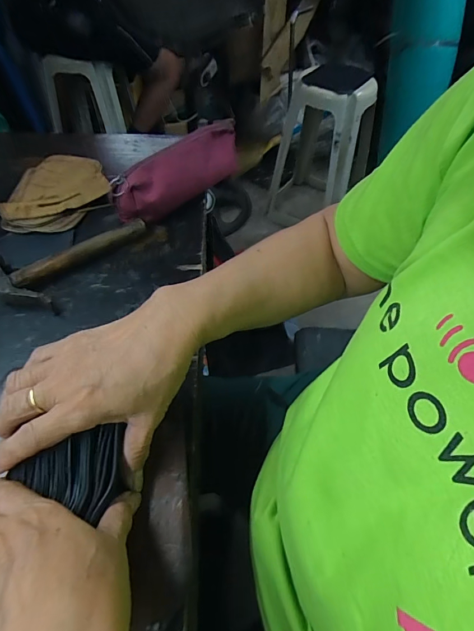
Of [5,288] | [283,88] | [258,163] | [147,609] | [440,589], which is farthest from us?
[258,163]

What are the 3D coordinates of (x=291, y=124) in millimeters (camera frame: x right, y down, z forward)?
(197, -689, 1339)

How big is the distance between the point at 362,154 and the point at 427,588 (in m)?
1.458

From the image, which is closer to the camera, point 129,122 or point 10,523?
point 10,523

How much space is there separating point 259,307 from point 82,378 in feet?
0.481

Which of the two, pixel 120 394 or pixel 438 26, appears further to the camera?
pixel 438 26

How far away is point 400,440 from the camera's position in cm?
19.4

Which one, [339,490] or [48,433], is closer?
[339,490]

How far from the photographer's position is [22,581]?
18.0 cm

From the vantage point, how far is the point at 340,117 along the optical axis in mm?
1220

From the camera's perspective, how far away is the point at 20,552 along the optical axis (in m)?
0.193

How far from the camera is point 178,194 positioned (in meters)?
0.514

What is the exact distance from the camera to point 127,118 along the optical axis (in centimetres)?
187.0

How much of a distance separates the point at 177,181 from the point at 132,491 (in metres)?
0.395

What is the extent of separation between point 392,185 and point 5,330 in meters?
0.397

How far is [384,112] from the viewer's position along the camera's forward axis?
1431 mm

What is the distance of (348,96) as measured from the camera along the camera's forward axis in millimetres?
1172

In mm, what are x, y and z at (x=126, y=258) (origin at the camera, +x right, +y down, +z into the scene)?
(-138, -72, 471)

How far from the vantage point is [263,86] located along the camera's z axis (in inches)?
65.14

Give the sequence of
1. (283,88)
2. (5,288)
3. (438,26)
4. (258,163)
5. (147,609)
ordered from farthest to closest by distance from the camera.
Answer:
(258,163)
(283,88)
(438,26)
(5,288)
(147,609)

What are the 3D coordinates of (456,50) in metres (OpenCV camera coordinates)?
(0.778, -0.939, 1.305)

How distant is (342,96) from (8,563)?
53.57 inches

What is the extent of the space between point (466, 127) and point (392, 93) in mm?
1478
